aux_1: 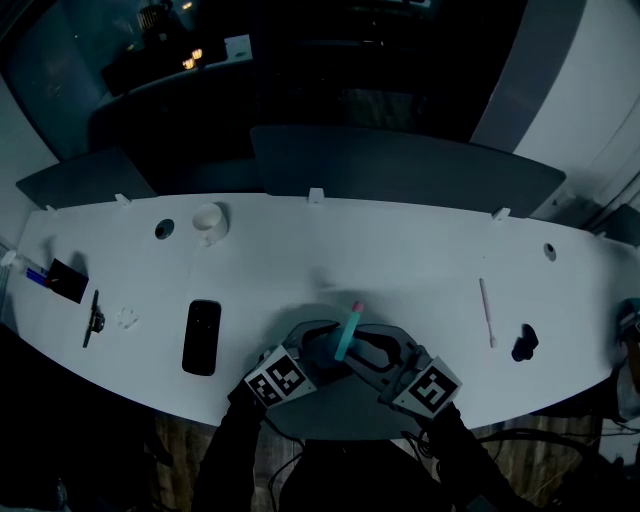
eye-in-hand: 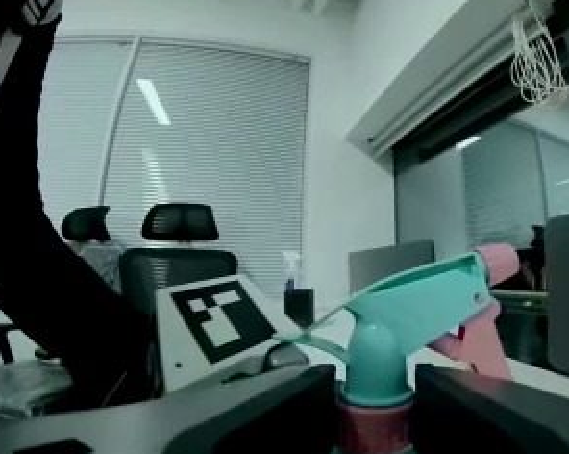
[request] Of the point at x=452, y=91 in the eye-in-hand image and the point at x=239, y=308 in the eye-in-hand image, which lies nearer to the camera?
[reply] The point at x=239, y=308 in the eye-in-hand image.
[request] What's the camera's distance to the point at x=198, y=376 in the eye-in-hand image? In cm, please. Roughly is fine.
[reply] Approx. 14 cm.
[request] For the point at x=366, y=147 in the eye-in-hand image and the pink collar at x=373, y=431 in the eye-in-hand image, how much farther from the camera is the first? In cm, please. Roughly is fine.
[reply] Approx. 171 cm.
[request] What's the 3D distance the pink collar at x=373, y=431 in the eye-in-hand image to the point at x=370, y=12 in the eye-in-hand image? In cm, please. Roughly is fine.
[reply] Approx. 206 cm.
